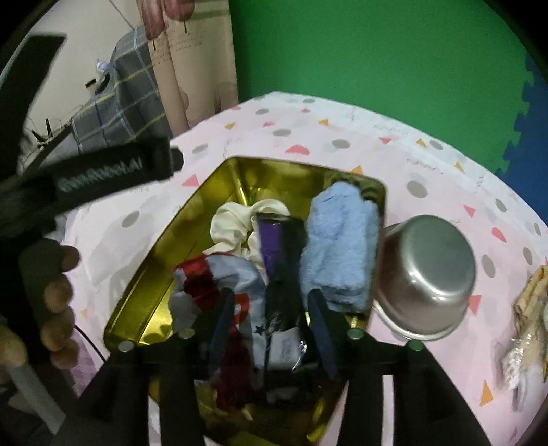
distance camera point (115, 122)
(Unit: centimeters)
Roughly 50.2 cm.

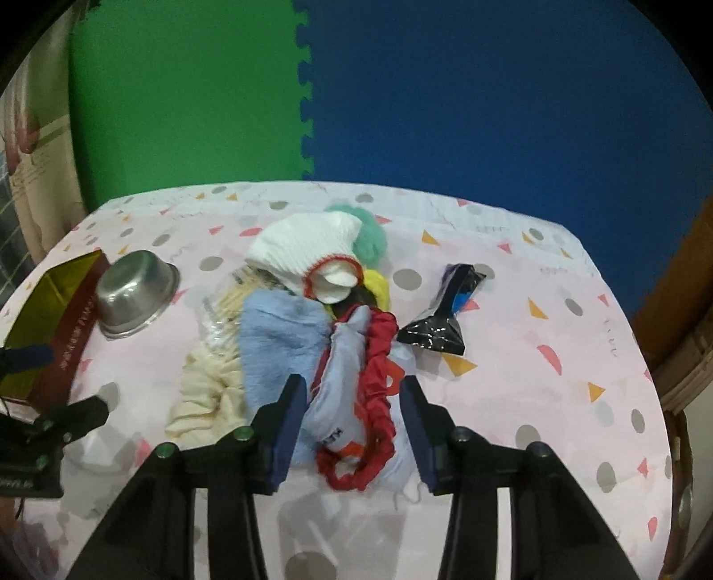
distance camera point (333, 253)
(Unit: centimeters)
Roughly 19.5 cm.

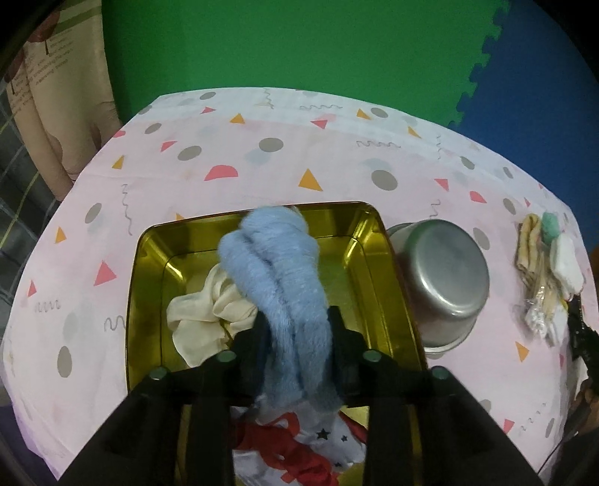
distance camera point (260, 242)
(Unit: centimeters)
Roughly 12.2 cm.

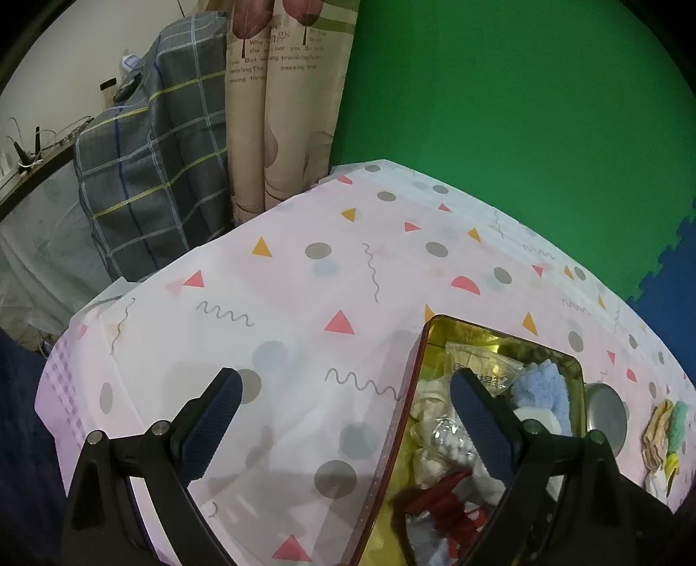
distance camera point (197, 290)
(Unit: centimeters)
Roughly 26.8 cm.

